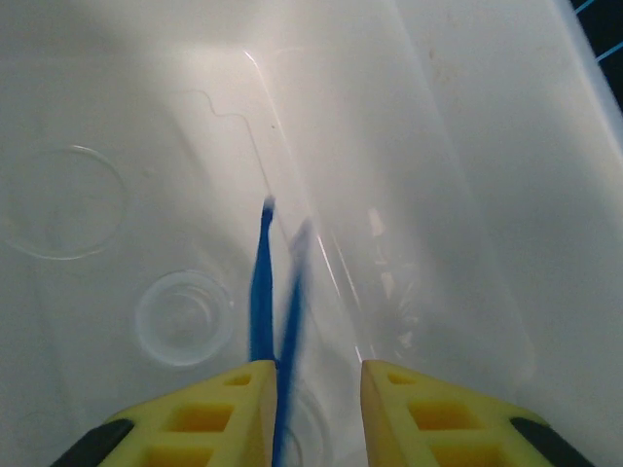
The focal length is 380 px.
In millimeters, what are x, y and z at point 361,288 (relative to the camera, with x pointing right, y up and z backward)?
(29, -30, -228)

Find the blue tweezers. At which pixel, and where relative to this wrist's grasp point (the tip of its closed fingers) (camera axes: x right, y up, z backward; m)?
(261, 293), offset (-0.033, 0.001, -0.139)

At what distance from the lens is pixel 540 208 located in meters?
0.13

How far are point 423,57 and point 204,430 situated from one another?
6.07 inches

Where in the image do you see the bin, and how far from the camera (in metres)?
[487, 146], 0.141 metres

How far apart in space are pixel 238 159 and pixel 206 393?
0.20 meters

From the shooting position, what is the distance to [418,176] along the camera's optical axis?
17.1 centimetres

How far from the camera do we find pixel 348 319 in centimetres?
24.6

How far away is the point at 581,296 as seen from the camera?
0.12 m

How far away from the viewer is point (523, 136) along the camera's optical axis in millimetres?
129

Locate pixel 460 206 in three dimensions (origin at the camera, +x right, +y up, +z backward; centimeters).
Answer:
(6.0, 1.3, -15.5)

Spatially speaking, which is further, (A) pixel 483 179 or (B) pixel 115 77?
(B) pixel 115 77

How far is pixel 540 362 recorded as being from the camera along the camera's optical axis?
0.451 feet

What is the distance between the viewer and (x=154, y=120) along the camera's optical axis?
234 mm

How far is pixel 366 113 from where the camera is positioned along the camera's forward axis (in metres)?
0.19

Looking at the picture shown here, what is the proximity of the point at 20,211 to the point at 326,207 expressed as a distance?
167 mm

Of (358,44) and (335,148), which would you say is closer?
(358,44)

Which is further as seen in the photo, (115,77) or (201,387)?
(115,77)

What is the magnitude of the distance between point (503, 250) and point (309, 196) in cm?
14.0
